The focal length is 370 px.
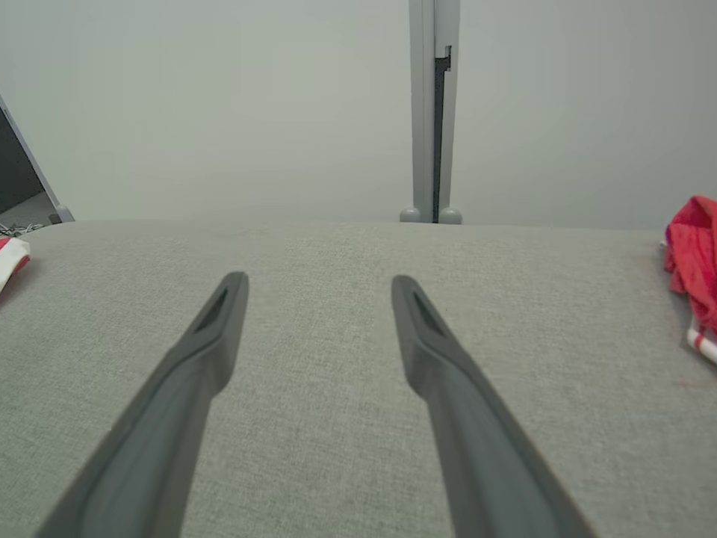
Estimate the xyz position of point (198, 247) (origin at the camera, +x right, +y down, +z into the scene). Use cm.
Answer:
(-18.1, -2.4, 39.4)

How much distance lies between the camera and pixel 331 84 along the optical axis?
59.4 centimetres

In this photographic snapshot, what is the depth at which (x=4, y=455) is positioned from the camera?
19.6 centimetres

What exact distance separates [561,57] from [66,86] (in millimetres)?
936

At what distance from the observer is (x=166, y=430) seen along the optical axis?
59 mm

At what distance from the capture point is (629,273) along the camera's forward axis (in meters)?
0.29

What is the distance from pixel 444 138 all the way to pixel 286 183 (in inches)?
12.22

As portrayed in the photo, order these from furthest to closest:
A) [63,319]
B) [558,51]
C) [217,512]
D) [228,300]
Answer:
[558,51] → [63,319] → [217,512] → [228,300]

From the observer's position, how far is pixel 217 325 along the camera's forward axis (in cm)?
8.2

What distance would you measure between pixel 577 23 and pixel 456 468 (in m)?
0.61

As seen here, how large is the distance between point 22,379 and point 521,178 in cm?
67.3

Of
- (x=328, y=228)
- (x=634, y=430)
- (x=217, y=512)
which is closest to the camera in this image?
(x=217, y=512)

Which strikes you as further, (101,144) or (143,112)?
(101,144)

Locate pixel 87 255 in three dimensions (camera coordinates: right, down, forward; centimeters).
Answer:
(-32.9, -1.7, 40.7)

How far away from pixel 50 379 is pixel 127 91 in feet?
2.22

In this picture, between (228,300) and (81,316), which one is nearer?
(228,300)

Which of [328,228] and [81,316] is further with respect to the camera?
[328,228]

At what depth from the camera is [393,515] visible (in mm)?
163

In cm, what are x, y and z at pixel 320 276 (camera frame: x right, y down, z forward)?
(-3.4, 0.6, 32.1)

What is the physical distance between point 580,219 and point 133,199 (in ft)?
3.14

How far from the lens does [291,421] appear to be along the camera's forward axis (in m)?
0.20

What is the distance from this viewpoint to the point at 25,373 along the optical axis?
24.7cm

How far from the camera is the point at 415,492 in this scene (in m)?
0.17
